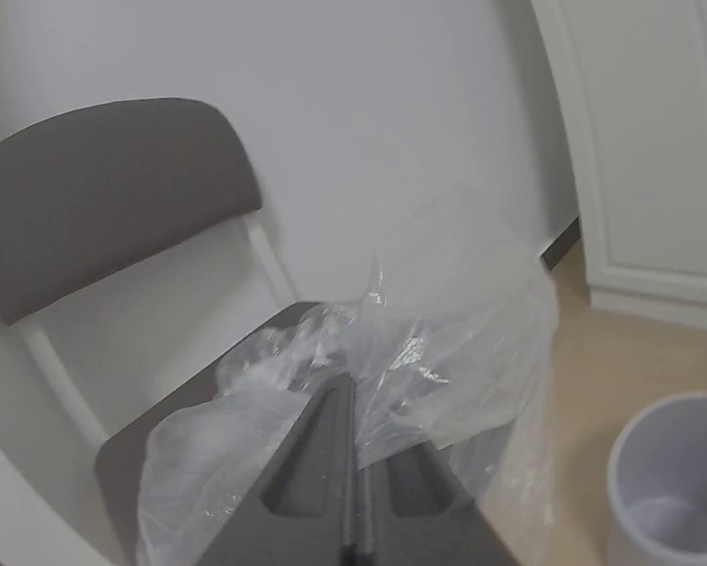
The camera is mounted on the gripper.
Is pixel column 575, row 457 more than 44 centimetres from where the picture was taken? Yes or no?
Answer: Yes
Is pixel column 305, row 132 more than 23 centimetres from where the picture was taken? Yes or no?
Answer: Yes
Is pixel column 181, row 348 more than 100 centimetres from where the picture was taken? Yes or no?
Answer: No
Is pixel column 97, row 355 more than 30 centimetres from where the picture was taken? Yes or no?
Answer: Yes
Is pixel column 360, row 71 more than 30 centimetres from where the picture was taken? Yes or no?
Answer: Yes
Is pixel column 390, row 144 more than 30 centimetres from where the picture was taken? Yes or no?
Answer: Yes
